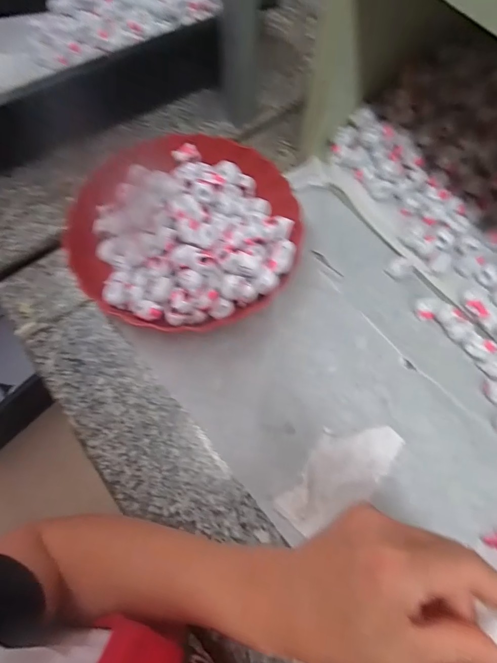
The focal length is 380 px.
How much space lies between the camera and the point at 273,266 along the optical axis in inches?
15.18

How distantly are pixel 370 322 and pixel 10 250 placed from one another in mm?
420

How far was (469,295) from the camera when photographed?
40.3cm

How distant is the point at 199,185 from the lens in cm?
39.4

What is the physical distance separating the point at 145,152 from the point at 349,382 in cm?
36.6

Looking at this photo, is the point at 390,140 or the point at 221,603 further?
the point at 390,140

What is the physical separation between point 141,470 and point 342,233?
0.340 metres

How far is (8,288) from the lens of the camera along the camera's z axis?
43.8 centimetres

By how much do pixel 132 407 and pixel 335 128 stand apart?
0.397m

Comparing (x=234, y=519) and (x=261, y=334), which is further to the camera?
(x=261, y=334)

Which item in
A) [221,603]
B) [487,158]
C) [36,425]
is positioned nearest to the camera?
[221,603]

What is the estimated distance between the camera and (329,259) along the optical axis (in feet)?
1.460

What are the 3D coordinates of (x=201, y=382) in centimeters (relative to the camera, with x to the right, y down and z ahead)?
(-4.8, 5.2, 39.1)

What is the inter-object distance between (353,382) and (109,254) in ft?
0.982

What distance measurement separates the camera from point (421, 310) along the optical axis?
41.6cm

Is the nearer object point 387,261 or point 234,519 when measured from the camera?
point 234,519

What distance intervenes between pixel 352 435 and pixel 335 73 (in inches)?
14.41

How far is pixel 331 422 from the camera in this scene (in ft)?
1.241

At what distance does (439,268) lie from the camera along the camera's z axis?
416 mm

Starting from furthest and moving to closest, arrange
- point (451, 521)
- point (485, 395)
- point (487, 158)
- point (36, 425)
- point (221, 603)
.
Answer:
1. point (36, 425)
2. point (487, 158)
3. point (485, 395)
4. point (451, 521)
5. point (221, 603)

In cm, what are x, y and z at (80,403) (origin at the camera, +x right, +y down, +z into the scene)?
(-16.9, 7.3, 38.7)

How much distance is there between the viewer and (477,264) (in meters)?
0.409

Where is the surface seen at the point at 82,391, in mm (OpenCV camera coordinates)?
(-170, 61, 391)
